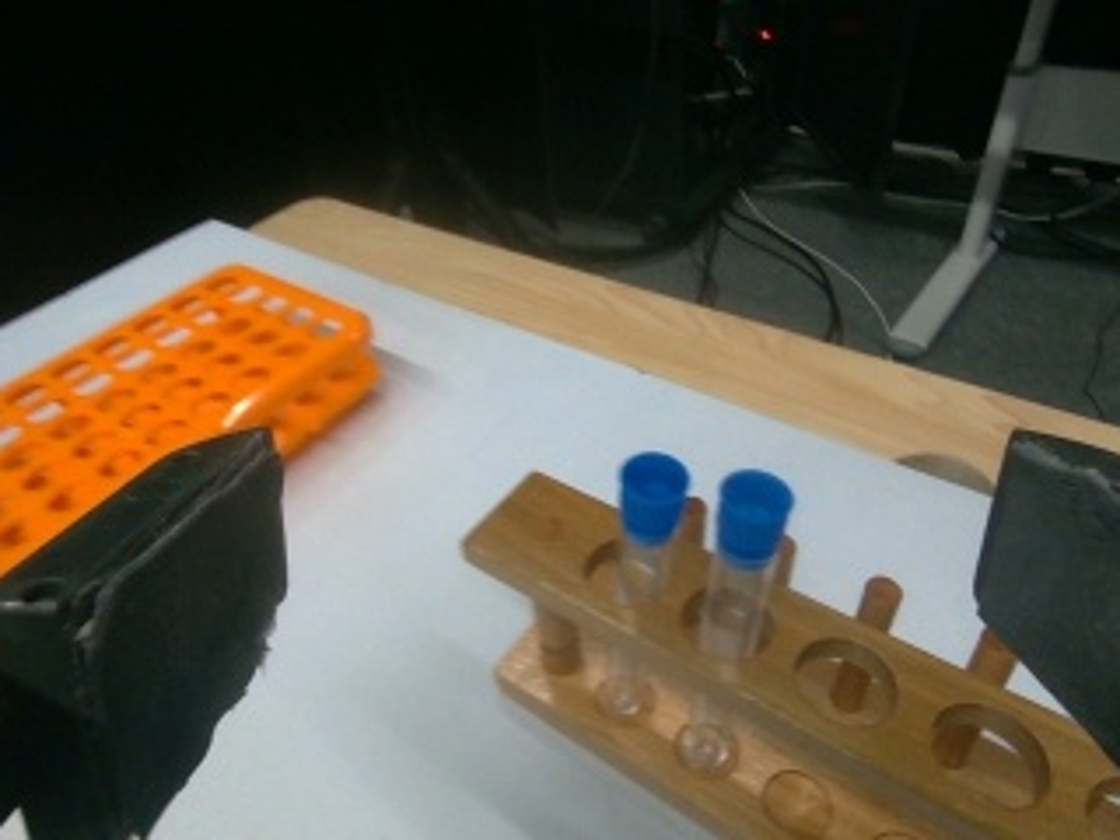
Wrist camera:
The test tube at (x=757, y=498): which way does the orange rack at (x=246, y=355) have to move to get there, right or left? Right
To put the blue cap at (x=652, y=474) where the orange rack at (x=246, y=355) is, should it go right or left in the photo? Left
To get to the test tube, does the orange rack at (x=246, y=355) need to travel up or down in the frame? Down
